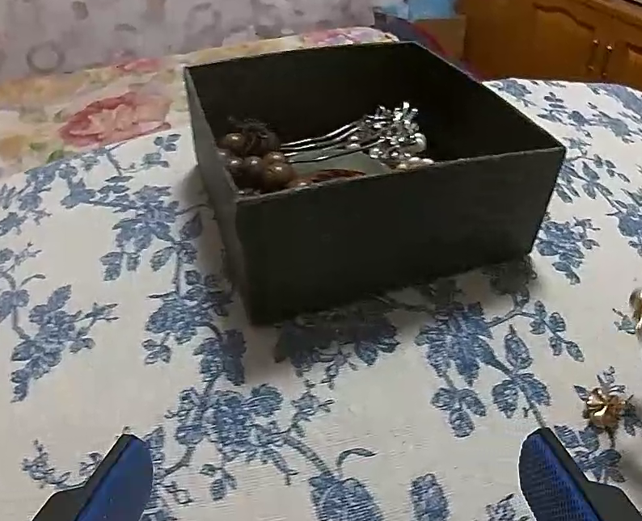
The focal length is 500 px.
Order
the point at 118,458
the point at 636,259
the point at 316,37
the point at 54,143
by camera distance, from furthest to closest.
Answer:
the point at 316,37, the point at 54,143, the point at 636,259, the point at 118,458

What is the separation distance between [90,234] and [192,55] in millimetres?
1180

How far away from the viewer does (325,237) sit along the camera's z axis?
0.526 ft

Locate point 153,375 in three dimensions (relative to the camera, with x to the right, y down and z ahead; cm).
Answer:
(-5.9, 3.9, 16.4)

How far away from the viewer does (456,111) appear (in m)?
0.237

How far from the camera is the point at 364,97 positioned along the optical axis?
26.5 cm

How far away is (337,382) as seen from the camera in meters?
0.162

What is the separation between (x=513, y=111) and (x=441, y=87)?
0.059 metres

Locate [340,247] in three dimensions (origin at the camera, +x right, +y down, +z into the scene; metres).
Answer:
(0.006, -0.004, 0.166)

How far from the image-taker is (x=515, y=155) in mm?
165

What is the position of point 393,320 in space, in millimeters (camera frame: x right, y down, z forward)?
(27, 22, 183)

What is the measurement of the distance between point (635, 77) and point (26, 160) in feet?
5.108

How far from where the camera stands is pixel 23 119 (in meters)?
0.999

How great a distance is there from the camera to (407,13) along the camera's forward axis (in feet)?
5.621

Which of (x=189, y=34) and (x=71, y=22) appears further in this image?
(x=189, y=34)

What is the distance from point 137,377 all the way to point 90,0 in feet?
6.492

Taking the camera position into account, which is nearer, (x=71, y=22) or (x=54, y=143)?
(x=54, y=143)

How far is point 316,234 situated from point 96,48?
2007mm

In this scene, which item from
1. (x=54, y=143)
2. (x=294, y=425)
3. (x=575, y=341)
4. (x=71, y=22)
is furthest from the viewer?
(x=71, y=22)

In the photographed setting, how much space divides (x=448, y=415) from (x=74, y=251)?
17.7cm

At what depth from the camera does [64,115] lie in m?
1.026

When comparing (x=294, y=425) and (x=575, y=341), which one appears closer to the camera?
(x=294, y=425)

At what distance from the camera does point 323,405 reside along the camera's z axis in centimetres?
15.6
